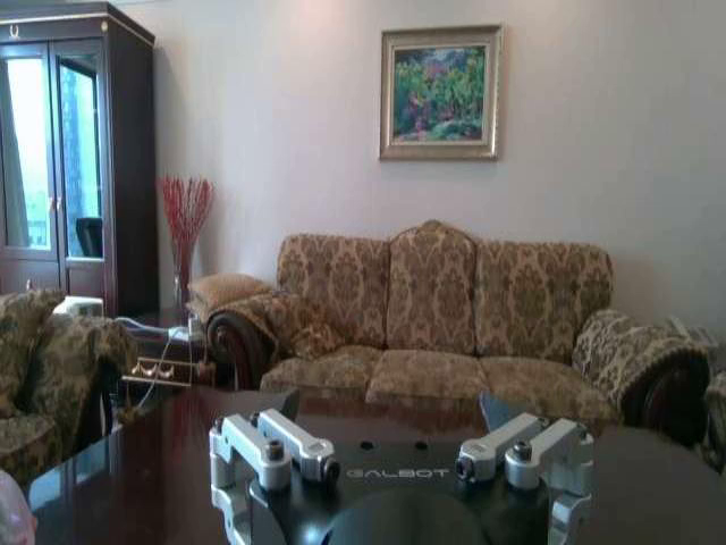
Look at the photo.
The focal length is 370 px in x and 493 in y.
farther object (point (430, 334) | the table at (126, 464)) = point (430, 334)
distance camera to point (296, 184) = 275 centimeters
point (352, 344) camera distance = 230 centimeters
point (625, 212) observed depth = 235 centimeters
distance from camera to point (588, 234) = 239 centimeters
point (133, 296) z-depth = 277 centimeters
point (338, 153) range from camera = 268 centimeters
